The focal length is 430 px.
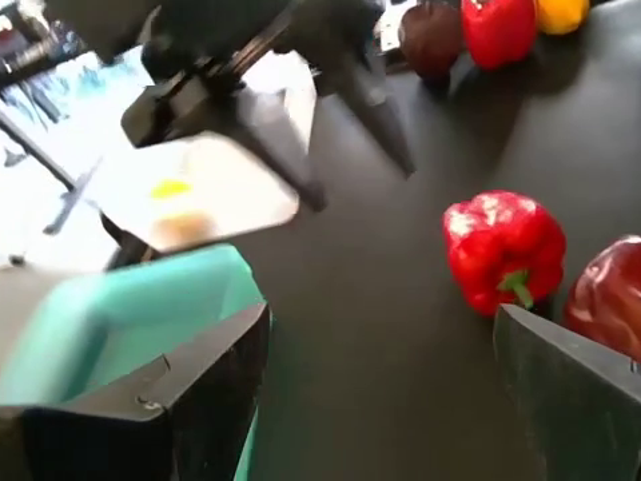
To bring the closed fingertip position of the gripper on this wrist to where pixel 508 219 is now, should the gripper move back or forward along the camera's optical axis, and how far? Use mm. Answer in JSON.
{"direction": "forward", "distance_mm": 126}

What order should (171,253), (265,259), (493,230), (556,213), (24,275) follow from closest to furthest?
(493,230) → (556,213) → (265,259) → (171,253) → (24,275)

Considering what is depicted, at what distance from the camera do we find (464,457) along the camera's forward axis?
220mm

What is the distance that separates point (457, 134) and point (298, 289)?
205 millimetres

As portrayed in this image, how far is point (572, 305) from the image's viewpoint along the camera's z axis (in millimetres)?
188

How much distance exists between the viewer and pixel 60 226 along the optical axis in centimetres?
252.1

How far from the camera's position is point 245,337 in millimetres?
84

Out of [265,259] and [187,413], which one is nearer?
[187,413]

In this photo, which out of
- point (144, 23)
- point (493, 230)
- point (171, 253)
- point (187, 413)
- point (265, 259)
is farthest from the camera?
point (171, 253)

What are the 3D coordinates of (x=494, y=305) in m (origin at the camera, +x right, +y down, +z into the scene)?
(0.105, 0.039, 0.253)

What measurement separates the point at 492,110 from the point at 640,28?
162 millimetres

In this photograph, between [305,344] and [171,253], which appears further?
[171,253]

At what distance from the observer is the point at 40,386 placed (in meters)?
0.340

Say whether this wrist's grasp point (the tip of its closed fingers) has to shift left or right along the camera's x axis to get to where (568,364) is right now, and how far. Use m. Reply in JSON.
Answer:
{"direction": "right", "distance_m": 0.027}

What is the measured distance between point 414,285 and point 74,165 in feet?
10.538

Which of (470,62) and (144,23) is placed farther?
(470,62)

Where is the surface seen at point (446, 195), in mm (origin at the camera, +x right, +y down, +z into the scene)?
(104, -36, 349)

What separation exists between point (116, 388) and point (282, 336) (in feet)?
0.861

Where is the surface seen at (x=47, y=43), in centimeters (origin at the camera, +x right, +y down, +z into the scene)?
(-116.0, -83.9, 191.1)

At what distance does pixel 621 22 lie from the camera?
1.335 feet

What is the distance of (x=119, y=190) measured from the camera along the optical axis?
448mm

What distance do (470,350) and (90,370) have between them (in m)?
0.311

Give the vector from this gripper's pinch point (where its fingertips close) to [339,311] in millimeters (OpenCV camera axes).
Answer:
(-2, 32, 207)

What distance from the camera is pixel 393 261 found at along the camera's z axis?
327mm

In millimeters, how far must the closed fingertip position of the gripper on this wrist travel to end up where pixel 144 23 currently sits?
144

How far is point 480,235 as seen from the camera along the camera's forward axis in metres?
0.236

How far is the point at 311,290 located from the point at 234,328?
0.253 m
